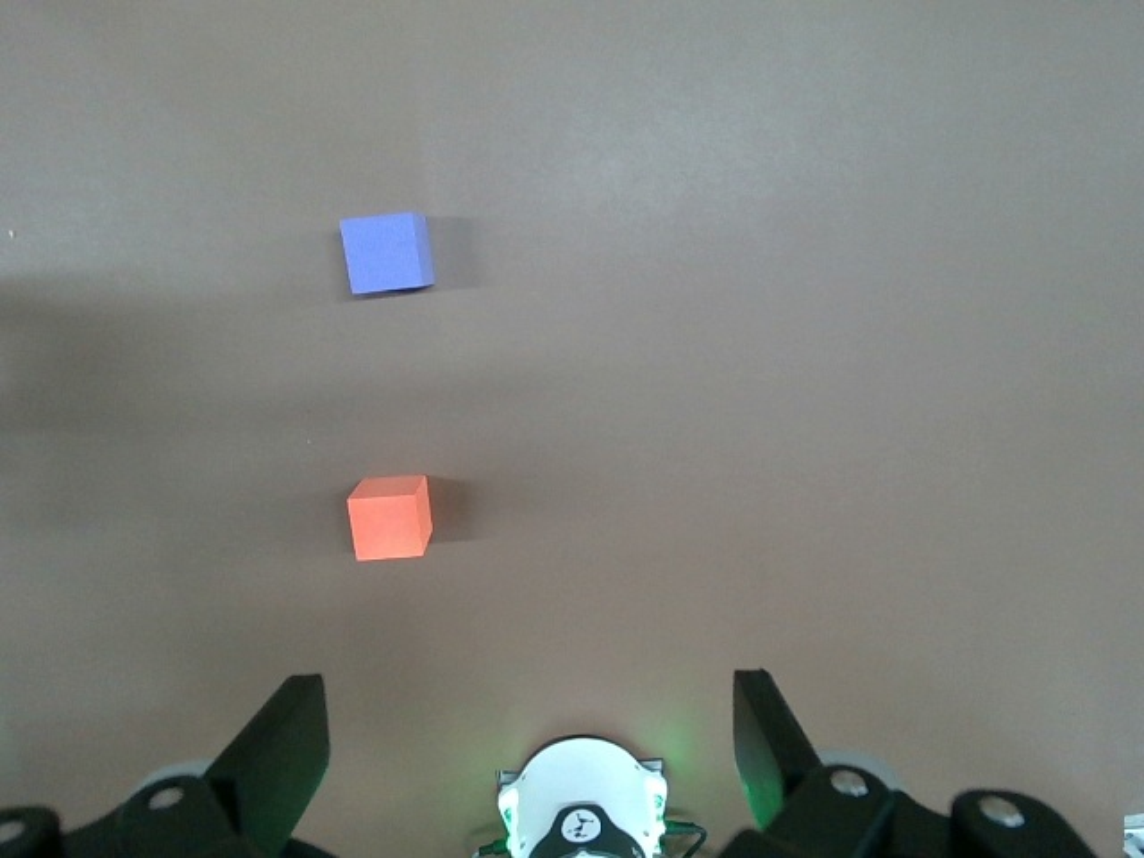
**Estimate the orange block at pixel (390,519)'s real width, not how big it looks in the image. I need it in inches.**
roughly 3 in

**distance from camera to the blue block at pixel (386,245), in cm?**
roughly 56 cm

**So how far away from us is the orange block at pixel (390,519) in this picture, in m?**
roughly 0.63 m

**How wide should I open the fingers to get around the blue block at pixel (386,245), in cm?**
roughly 7 cm

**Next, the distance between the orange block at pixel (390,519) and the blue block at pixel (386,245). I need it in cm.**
roughly 24 cm

